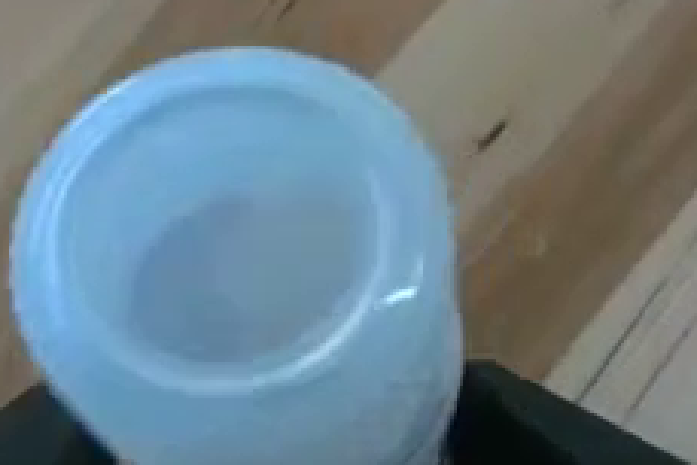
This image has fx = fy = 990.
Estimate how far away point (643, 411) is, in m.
0.11
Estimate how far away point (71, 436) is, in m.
0.08
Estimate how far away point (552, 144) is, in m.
0.13
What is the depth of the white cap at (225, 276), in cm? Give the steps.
Actual size ≈ 3.6 cm
Edges: (13, 276), (451, 276)
Apparent size = 451 - 13 = 438 px
Distance from the camera = focal length × actual size / apparent size = 990 × 3.6 / 438 = 8.1 cm
